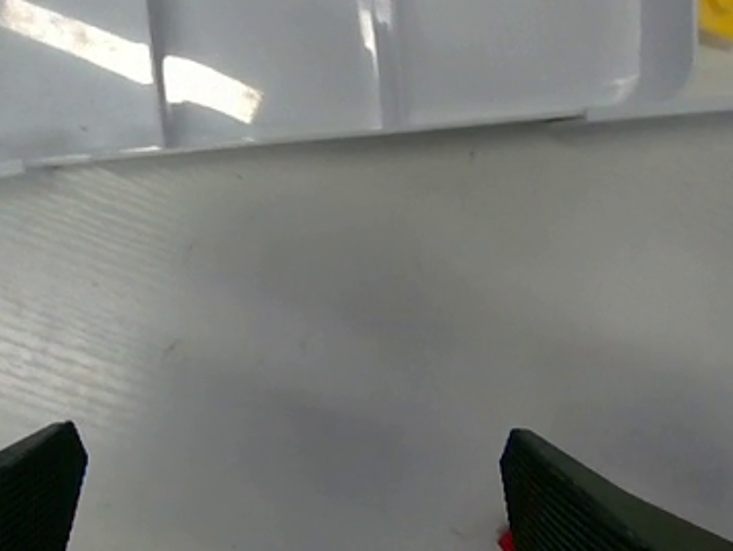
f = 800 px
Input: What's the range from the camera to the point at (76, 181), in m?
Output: 0.290 m
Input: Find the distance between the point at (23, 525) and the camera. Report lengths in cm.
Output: 11.6 cm
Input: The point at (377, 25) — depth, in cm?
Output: 29.7 cm
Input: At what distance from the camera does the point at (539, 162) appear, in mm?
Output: 317 mm
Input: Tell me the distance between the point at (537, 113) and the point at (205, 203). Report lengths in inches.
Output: 4.9 in
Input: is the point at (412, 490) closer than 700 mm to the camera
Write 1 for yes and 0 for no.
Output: 1
